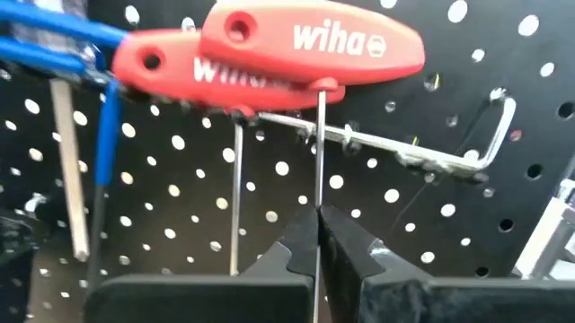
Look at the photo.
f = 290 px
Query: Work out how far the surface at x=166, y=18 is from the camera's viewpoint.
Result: Roughly 4.6 in from the viewpoint.
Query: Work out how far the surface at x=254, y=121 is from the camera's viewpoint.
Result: Roughly 4.3 in from the viewpoint.
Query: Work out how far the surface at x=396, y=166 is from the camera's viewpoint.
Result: Roughly 4.9 in from the viewpoint.
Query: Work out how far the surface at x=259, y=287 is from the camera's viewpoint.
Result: Roughly 1.3 in from the viewpoint.
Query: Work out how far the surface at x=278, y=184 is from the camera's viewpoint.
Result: Roughly 5.3 in from the viewpoint.
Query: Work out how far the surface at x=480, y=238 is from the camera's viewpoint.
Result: Roughly 5.2 in from the viewpoint.
